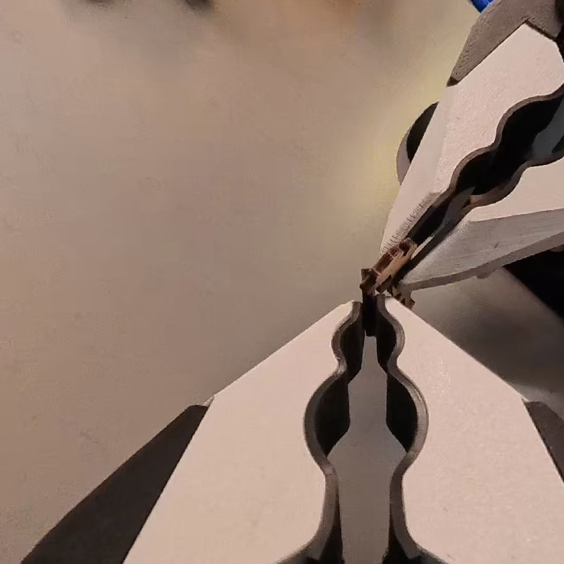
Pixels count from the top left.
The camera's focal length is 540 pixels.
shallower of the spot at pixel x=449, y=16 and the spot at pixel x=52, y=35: spot at pixel x=52, y=35
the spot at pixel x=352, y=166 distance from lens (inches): 11.9
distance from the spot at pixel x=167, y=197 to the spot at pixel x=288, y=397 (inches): 5.5
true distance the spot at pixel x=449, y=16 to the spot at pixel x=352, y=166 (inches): 14.5
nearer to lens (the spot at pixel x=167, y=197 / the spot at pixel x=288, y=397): spot at pixel x=288, y=397
